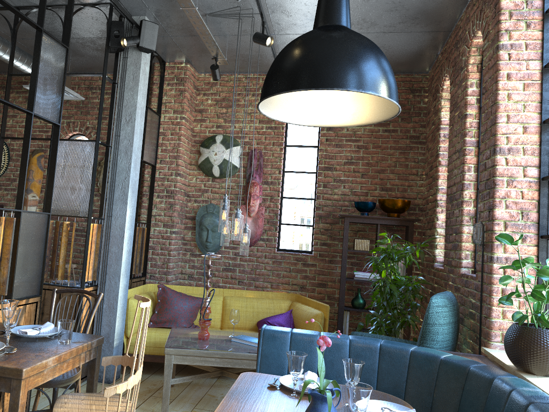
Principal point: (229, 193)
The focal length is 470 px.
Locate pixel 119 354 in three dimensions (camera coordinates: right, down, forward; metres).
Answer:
(-0.99, 1.45, 4.26)

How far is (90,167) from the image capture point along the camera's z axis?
4.08 metres

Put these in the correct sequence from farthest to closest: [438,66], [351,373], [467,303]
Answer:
[438,66] → [467,303] → [351,373]

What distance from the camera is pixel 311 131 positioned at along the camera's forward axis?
5.60 metres

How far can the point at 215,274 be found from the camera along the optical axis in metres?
5.54

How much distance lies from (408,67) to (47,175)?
3870 millimetres

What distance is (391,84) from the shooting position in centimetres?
162

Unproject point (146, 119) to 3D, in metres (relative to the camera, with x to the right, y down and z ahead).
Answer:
(-0.90, -0.80, 5.10)

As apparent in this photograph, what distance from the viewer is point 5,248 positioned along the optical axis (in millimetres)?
3067

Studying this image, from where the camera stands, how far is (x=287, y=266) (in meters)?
5.38

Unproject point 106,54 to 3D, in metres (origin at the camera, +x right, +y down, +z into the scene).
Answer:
(-1.08, -1.22, 4.16)

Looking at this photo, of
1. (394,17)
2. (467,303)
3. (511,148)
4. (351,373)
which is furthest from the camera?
(394,17)

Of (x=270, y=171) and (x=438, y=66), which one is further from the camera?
(x=270, y=171)

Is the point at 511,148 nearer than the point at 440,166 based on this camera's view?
Yes

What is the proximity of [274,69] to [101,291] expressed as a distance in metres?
3.12

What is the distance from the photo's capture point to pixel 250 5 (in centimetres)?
403

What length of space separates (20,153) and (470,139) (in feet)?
17.5

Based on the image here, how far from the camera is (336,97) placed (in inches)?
79.3

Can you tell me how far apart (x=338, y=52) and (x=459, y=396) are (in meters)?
1.81

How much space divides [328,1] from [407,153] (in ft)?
12.5

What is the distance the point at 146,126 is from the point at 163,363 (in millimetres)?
2492

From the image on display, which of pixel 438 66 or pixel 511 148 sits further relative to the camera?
pixel 438 66

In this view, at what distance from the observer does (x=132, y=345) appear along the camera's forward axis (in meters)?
4.41
